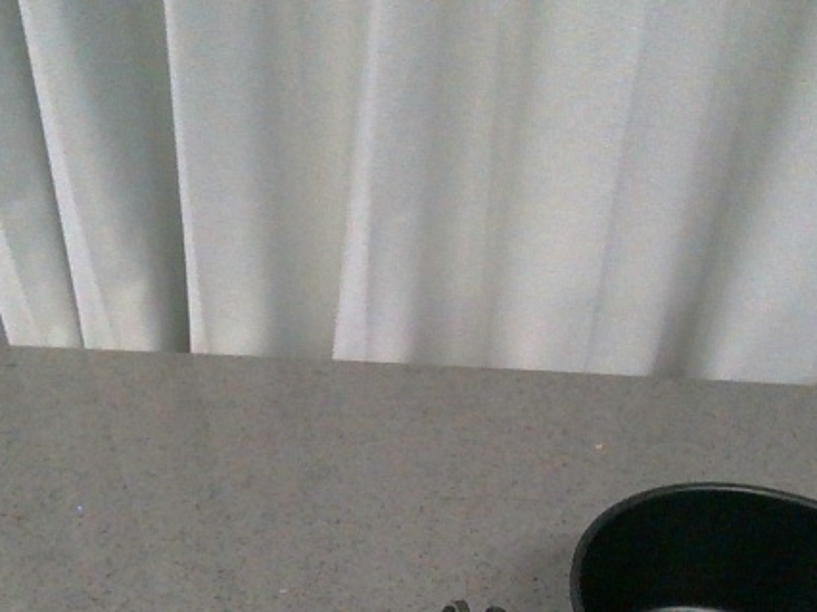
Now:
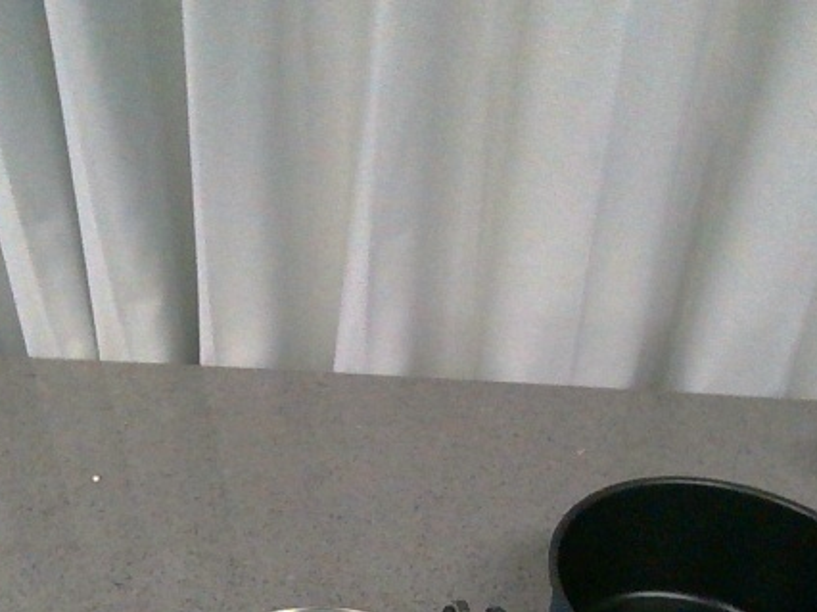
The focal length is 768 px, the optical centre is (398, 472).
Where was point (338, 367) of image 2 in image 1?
[337, 353]
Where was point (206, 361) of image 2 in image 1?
[196, 348]
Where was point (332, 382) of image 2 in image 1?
[331, 371]
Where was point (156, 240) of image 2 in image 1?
[140, 221]
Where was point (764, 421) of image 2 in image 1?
[794, 411]
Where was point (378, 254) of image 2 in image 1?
[379, 233]
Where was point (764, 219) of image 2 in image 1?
[798, 192]
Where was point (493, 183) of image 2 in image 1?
[503, 155]
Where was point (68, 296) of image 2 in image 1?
[48, 281]
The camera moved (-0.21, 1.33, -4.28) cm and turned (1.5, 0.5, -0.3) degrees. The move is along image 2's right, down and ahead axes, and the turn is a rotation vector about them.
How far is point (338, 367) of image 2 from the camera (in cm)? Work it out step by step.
Same point in image 1: (337, 353)
Lens distortion: small
With the camera's turn undone = (337, 353) rotated by (-1.5, -0.5, 0.3) degrees = (331, 373)
Shift in x = 331 - 338 = -7 px, too small to triangulate
Depth by eye ~ 72.2 cm
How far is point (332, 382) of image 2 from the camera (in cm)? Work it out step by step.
Same point in image 1: (331, 371)
Lens distortion: small
With the camera's turn undone = (331, 371) rotated by (-1.5, -0.5, 0.3) degrees = (325, 391)
Shift in y = 391 - 382 = 9 px, too small to triangulate
Depth by eye ~ 71.9 cm
